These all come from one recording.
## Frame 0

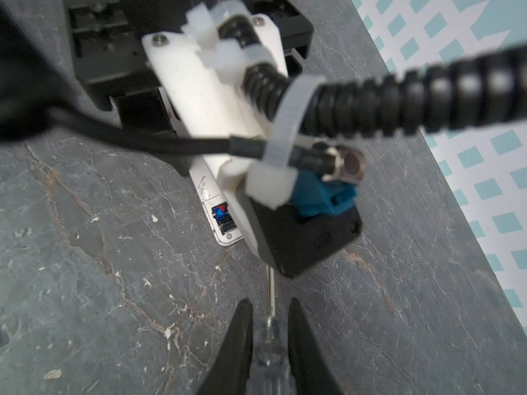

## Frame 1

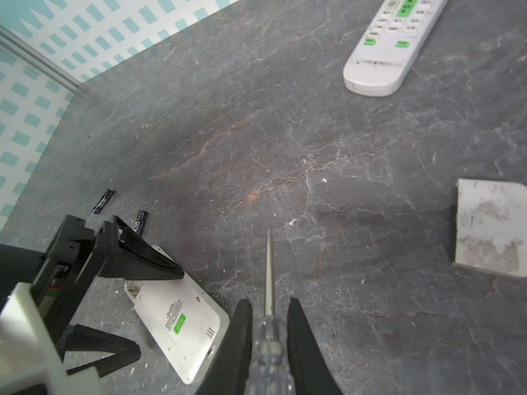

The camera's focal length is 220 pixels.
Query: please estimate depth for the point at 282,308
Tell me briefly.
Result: 186 millimeters or so.
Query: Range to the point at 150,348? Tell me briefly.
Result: 236 millimeters, roughly.
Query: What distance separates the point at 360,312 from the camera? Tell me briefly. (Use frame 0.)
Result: Roughly 222 millimeters.
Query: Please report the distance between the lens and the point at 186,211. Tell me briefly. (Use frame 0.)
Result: It's roughly 178 millimeters from the lens.
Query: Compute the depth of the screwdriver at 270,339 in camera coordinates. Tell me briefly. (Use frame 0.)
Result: Maybe 73 millimeters.
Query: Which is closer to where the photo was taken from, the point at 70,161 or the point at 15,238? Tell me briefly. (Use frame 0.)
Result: The point at 15,238 is closer to the camera.
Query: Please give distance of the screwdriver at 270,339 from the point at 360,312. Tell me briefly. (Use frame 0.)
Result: Estimated: 188 millimeters.
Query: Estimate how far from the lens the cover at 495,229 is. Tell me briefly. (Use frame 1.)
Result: 132 millimeters from the camera.
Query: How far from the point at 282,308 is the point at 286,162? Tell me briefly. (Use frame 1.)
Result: approx 129 millimeters
